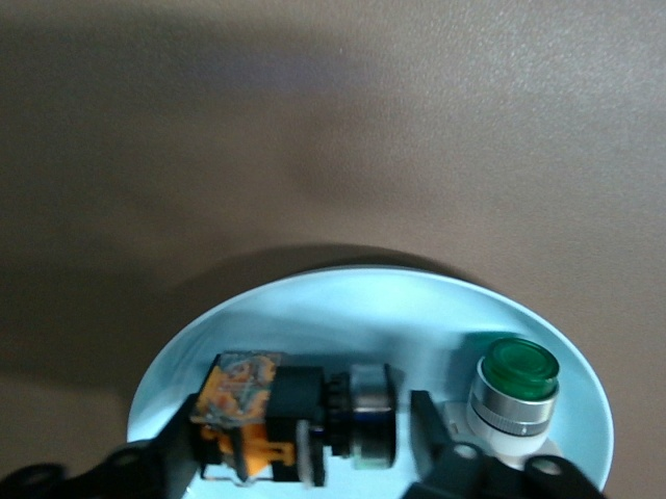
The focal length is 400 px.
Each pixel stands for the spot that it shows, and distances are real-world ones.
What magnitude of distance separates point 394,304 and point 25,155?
13.2 centimetres

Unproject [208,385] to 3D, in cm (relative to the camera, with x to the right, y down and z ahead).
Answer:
(-4.5, 4.6, 14.1)

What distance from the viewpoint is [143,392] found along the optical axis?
150 mm

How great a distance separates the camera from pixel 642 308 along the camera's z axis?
146 millimetres

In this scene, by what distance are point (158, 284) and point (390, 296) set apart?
0.085 metres

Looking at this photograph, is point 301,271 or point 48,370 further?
point 48,370

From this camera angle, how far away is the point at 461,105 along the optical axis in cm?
11.9

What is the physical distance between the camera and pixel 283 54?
0.115 m

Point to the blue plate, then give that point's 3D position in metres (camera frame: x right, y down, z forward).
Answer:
(416, 312), at (0.029, 0.021, 0.146)

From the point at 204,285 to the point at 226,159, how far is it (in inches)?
1.88

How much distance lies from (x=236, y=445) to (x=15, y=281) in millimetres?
104

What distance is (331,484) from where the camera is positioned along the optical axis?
187 millimetres

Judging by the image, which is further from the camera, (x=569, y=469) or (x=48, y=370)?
(x=48, y=370)

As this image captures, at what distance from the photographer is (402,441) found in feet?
0.571

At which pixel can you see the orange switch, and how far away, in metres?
(297, 422), 0.127 metres

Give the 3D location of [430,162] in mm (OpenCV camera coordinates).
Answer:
(29, -29, 126)

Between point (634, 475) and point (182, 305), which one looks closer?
point (182, 305)

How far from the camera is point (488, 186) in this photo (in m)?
0.129

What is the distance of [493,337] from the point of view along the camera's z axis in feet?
0.491
